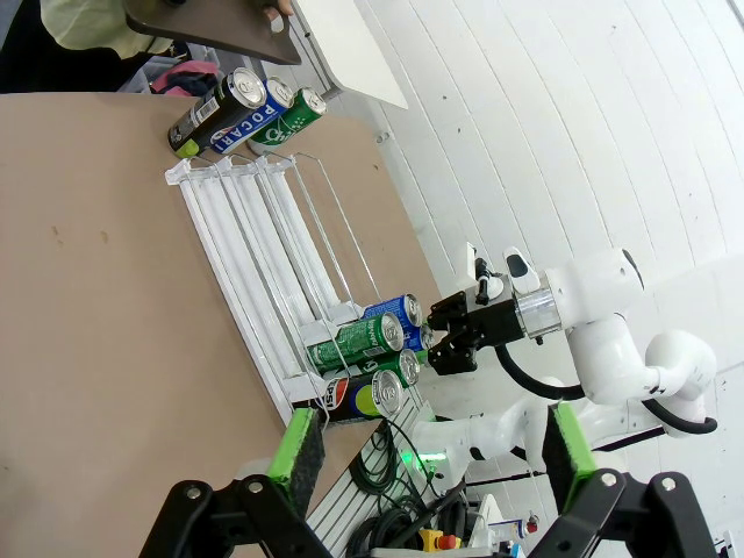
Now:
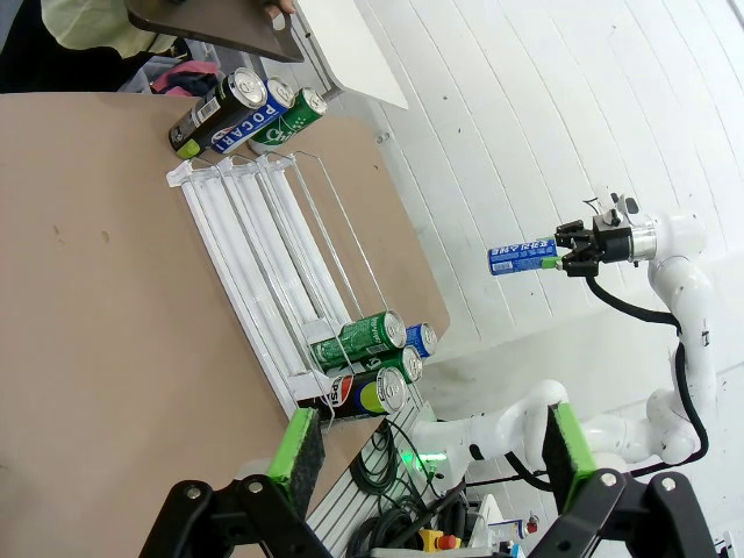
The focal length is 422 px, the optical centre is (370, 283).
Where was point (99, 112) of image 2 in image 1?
[98, 112]
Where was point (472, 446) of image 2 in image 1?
[472, 449]
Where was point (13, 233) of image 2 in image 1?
[12, 233]
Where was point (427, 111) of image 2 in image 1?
[427, 110]
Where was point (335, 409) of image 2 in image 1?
[330, 412]
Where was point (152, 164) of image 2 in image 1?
[151, 164]
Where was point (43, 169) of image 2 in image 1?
[42, 169]
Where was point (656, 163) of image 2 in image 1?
[656, 163]
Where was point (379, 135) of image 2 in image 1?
[379, 135]
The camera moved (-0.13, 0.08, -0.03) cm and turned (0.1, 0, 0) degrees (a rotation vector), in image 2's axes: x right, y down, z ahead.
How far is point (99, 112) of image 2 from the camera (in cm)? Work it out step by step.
In image 1: (98, 112)
Lens distortion: too large to triangulate
Depth ≈ 39.6 cm
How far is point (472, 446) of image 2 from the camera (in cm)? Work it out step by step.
In image 1: (472, 449)
Lens distortion: too large to triangulate
Depth ≈ 93.7 cm
